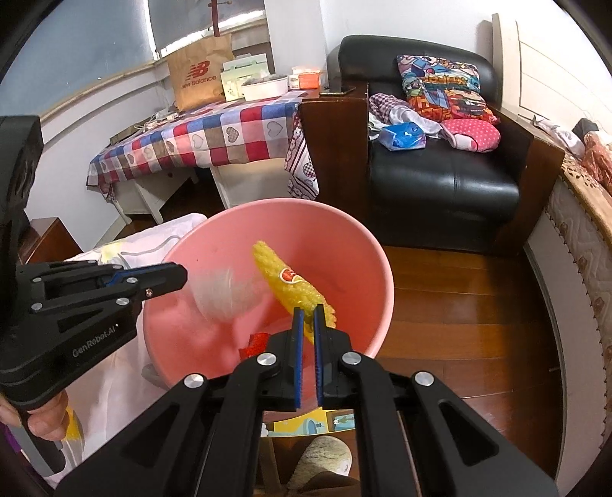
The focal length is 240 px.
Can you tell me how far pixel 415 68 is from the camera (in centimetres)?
67.1

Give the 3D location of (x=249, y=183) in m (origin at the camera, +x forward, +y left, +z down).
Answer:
(0.902, 0.230, -0.277)

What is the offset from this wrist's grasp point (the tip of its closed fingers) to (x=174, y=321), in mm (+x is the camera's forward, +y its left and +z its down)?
(72, 133, 32)

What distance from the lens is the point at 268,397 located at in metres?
0.066

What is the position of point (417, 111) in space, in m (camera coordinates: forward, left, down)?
(0.696, -0.416, -0.527)

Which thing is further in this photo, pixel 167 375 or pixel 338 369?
pixel 167 375

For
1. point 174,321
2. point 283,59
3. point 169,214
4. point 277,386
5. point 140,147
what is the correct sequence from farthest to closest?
point 169,214, point 283,59, point 140,147, point 174,321, point 277,386

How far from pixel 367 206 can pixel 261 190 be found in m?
0.431

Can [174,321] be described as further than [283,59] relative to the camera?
No

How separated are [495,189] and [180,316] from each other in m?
0.838

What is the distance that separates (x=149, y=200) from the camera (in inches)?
42.28

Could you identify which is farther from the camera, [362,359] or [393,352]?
[393,352]

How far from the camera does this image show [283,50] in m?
0.870

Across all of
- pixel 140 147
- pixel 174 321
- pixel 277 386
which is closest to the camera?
pixel 277 386

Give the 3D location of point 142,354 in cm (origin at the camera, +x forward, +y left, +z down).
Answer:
(17.7, 16.4, 10.3)

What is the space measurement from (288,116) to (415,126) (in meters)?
0.398

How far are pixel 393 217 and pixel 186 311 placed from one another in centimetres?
69.1

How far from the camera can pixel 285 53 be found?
88.0cm

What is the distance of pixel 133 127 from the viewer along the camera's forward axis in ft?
3.034

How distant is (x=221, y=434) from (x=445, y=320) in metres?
0.770

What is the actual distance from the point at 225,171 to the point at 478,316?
3.546 ft

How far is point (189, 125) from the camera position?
0.685 m

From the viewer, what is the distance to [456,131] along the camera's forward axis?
0.628 metres

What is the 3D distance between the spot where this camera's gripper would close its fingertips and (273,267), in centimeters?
3.8

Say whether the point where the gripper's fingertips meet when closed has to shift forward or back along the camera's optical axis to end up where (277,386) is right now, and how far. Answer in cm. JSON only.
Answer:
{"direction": "back", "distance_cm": 5.9}

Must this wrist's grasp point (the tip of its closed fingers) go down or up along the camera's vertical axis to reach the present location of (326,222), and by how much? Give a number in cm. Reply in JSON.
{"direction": "up", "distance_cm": 6.8}

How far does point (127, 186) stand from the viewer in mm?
1006
